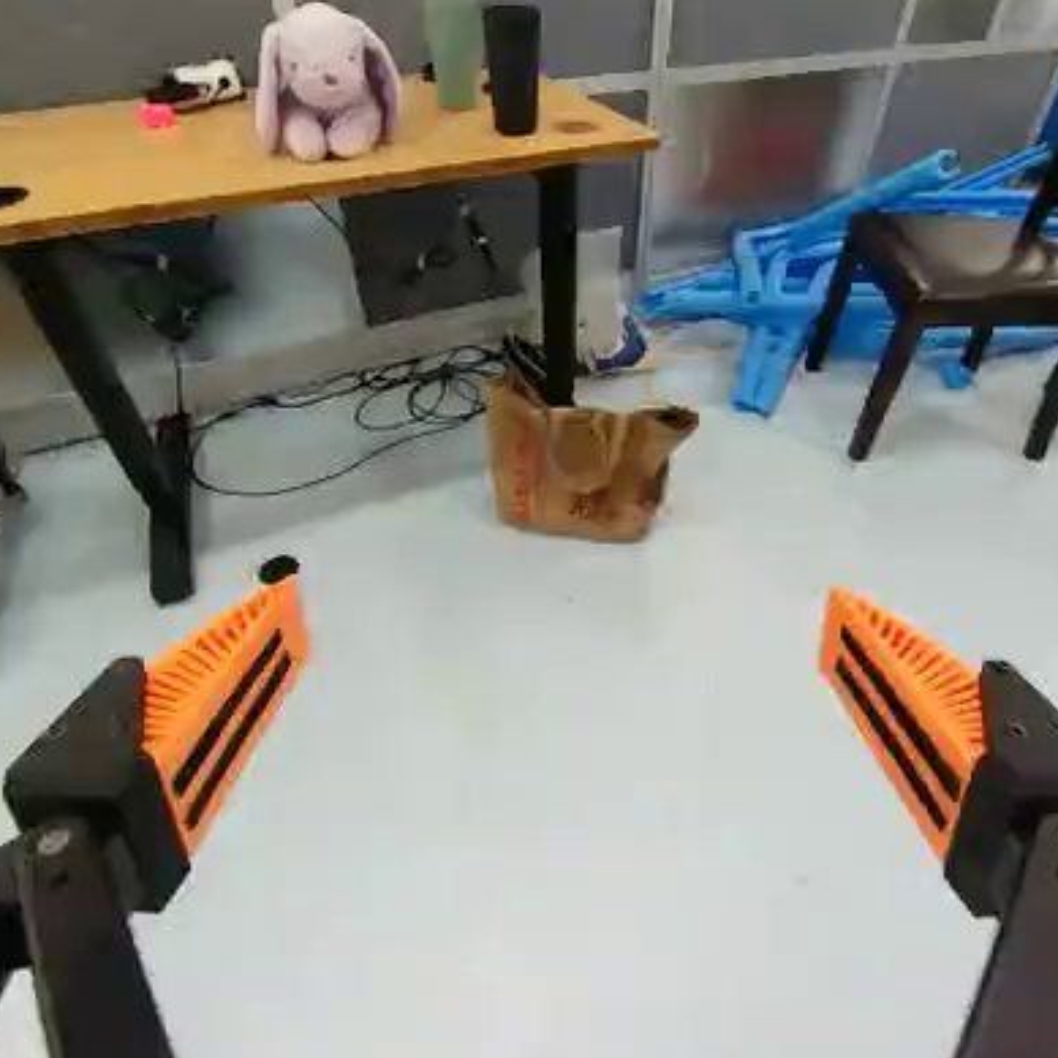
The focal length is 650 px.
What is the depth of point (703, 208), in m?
1.971
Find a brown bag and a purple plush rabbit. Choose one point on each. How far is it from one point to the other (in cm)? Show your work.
Brown bag: pixel (580, 466), depth ≈ 122.7 cm
Purple plush rabbit: pixel (327, 82), depth ≈ 87.2 cm
Difference across the image ≈ 62.5 cm
Depth difference = 122.7 - 87.2 = 35.5 cm
Straight-line distance = sqrt(difference across the image^2 + depth difference^2) = sqrt(62.5^2 + 35.5^2) = 71.9 cm
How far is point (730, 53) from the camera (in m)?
1.719
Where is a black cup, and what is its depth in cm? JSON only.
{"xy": [512, 72], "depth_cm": 97.4}
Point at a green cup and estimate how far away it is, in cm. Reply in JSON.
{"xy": [455, 50], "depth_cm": 108.2}
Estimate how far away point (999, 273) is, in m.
1.316
